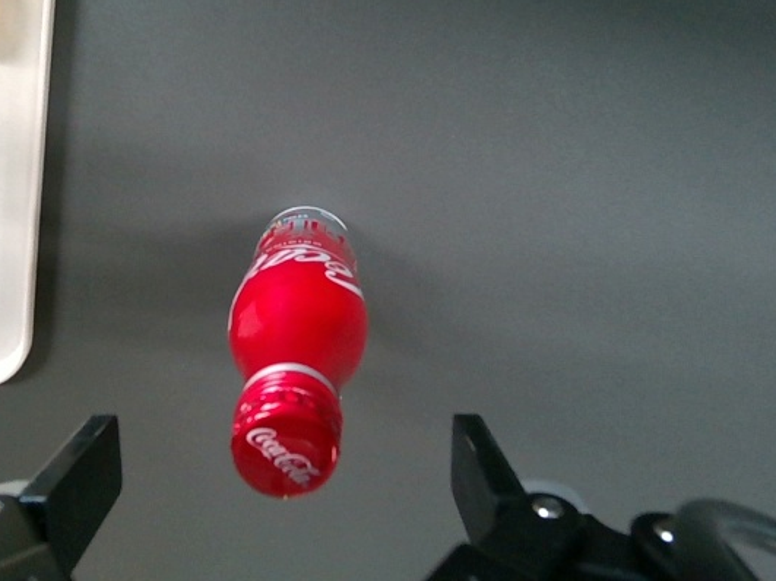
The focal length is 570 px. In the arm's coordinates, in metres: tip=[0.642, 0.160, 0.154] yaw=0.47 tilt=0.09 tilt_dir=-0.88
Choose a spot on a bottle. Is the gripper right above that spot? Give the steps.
Bottle: pixel (297, 329)
Where the gripper would land: (280, 424)
Error right in the picture ≈ 0.005 m
Error up in the picture ≈ 0.019 m
Picture right, in the arm's axes = (cos(yaw), sin(yaw)) = (cos(0.47), sin(0.47)) = (0.892, 0.453)
Picture up, in the arm's axes = (-sin(yaw), cos(yaw)) = (-0.453, 0.892)
Move = error right * picture right + error up * picture up = 0.005 * (0.892, 0.453) + 0.019 * (-0.453, 0.892) = (-0.004, 0.019) m
Goal = tip + move = (0.642, 0.160) + (-0.004, 0.019) = (0.638, 0.179) m
Distance to move = sqrt((-0.004)^2 + 0.019^2) = 0.019 m
Lined up (within 0.02 m)? 0.019 < 0.02, so yes
